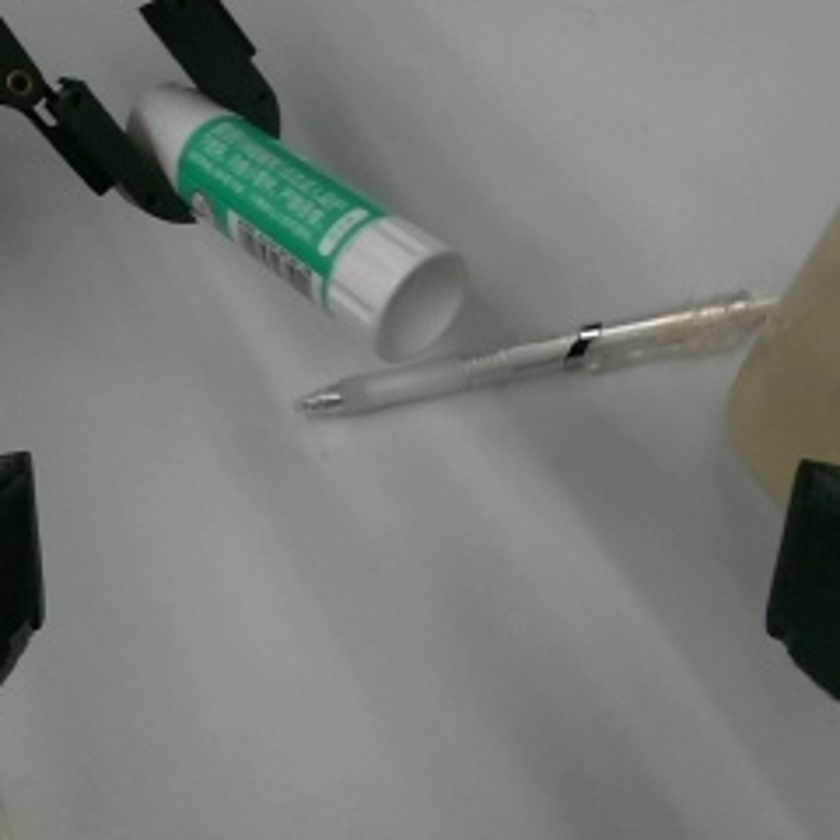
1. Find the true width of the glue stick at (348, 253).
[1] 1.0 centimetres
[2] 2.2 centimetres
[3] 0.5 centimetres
[2]
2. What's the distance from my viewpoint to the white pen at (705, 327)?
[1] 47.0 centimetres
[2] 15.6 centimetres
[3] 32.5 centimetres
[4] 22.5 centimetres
[4]
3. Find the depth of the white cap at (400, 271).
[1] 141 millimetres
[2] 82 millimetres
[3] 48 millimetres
[1]
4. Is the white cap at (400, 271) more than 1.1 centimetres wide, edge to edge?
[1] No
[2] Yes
[2]
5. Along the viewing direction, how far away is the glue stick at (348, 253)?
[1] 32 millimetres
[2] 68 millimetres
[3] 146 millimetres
[3]
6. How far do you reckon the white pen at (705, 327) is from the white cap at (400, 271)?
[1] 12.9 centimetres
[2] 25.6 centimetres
[1]
